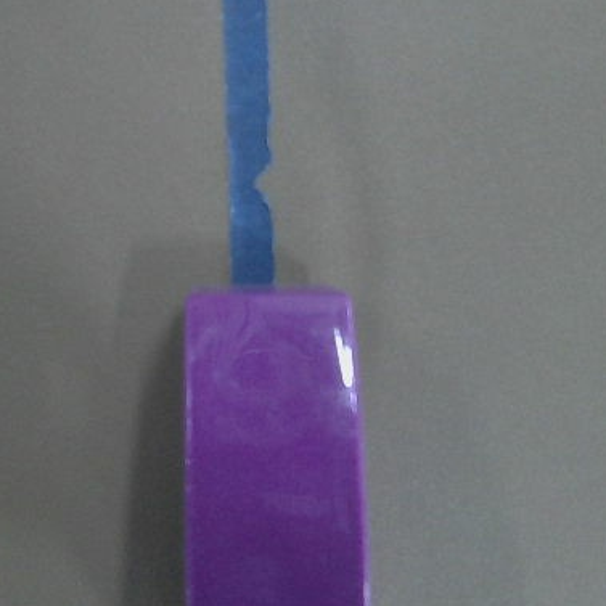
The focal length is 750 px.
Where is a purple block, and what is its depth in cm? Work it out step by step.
Pixel: (278, 589)
Edges: (187, 476), (361, 475)
Size in the image = √((361 - 187)² + (476 - 475)²) = 174 px
Physical size ≈ 3.1 cm
Depth = focal length · physical size / size in the image = 750 · 3.1 / 174 = 13.4 cm
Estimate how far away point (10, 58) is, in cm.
16.2
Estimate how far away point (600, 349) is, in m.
0.171
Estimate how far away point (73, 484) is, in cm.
16.5
